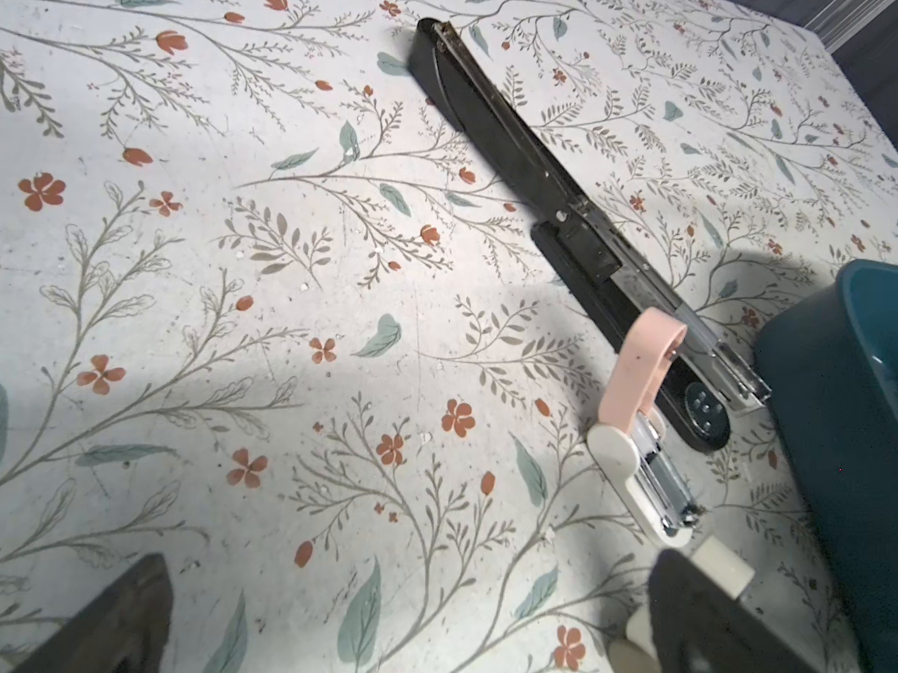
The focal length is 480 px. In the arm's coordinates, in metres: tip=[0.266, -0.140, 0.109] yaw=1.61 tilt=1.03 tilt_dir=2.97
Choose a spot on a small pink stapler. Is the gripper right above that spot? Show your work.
Small pink stapler: pixel (626, 435)
Where the gripper would land: (313, 592)
Offset right in the image: about 0.133 m
Offset up in the image: about 0.058 m
Image right, in the arm's axes = (cos(yaw), sin(yaw)) = (cos(1.61), sin(1.61)) = (-0.039, 0.999)
Image up, in the arm's axes = (-sin(yaw), cos(yaw)) = (-0.999, -0.039)
Move = offset right * image right + offset up * image up = 0.133 * (-0.039, 0.999) + 0.058 * (-0.999, -0.039) = (-0.063, 0.131) m
Target = tip + move = (0.266, -0.140) + (-0.063, 0.131) = (0.203, -0.009) m
Distance to move = sqrt((-0.063)^2 + 0.131^2) = 0.145 m
Lined up (within 0.02 m)? 0.145 >= 0.02, so no
